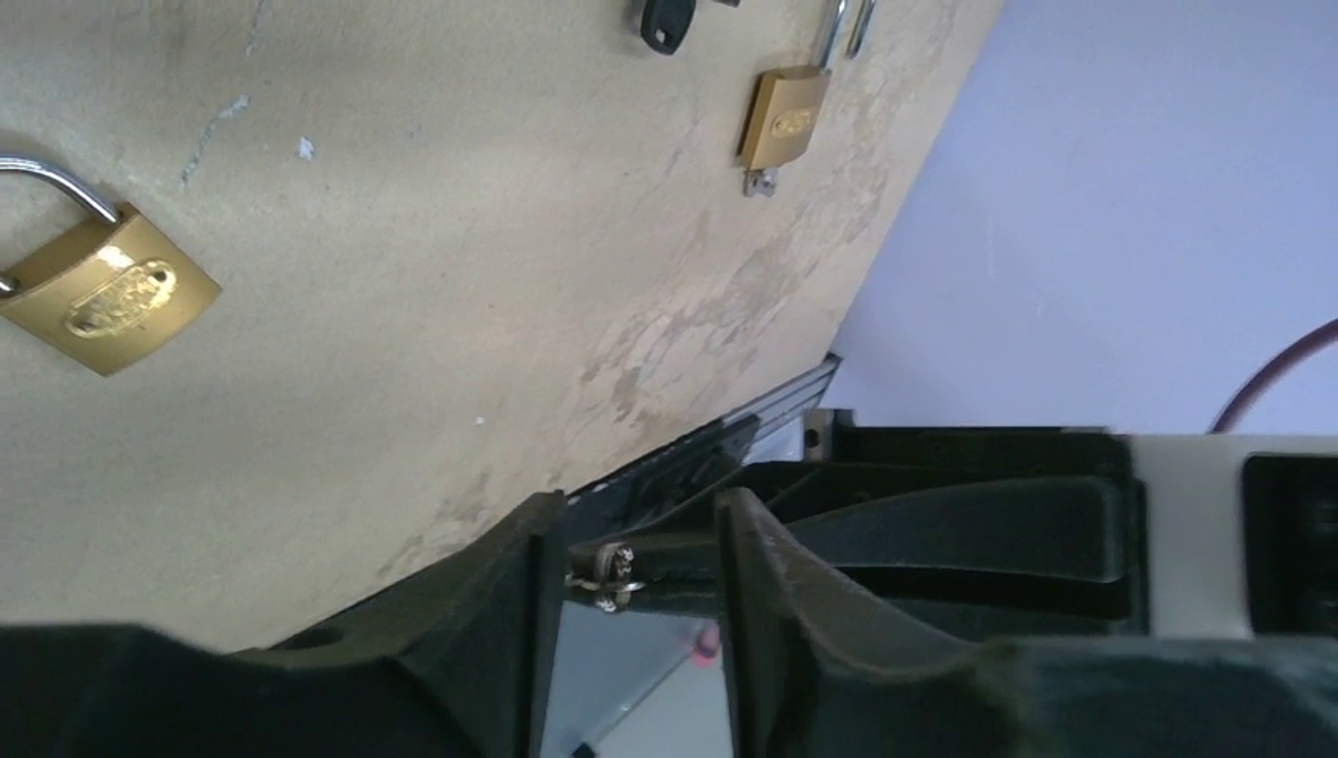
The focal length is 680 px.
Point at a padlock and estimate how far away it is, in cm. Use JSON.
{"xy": [104, 292], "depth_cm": 16.5}
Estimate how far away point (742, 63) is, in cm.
34.3
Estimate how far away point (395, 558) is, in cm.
34.4
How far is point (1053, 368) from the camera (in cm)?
69.2
